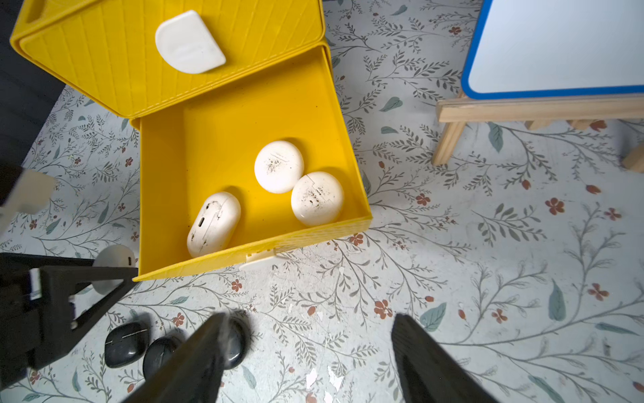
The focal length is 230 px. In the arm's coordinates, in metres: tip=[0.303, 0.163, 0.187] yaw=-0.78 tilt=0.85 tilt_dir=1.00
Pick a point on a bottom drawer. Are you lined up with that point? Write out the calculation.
Bottom drawer: at (204, 139)
Going straight down, the gripper lands at: (348, 303)
Gap right in the picture ≈ -0.153 m
Gap up in the picture ≈ 0.166 m
Picture right, in the arm's axes = (cos(yaw), sin(yaw)) = (cos(-0.78), sin(-0.78)) = (0.711, -0.703)
Picture up, in the arm's axes = (-sin(yaw), cos(yaw)) = (0.703, 0.711)
Move = gap right × picture right + gap up × picture up = -0.153 × (0.711, -0.703) + 0.166 × (0.703, 0.711) = (0.008, 0.226) m
New position = tip + move = (0.303, 0.163) + (0.008, 0.226) = (0.311, 0.389) m
Length of the move = √(0.008² + 0.226²) = 0.226 m
Lined up (within 0.02 m)? 0.226 ≥ 0.02, so no
